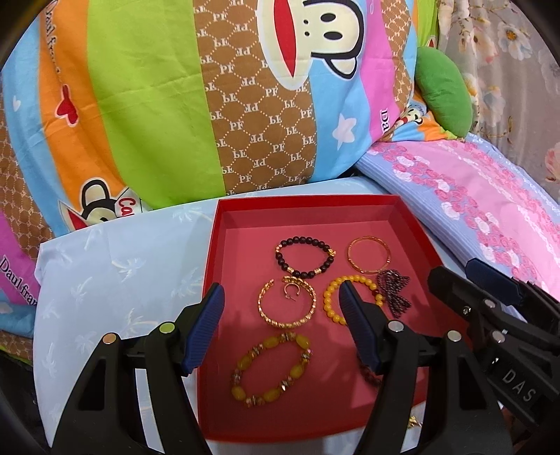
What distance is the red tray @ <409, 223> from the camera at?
24.2 centimeters

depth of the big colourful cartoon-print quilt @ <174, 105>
20.8 centimeters

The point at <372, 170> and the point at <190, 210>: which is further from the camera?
the point at <372, 170>

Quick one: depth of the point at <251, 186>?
30.7 centimeters

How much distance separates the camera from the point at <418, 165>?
34.9 centimeters

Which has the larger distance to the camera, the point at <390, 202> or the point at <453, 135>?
the point at <453, 135>

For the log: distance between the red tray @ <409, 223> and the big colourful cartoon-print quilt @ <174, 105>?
32.9 centimeters

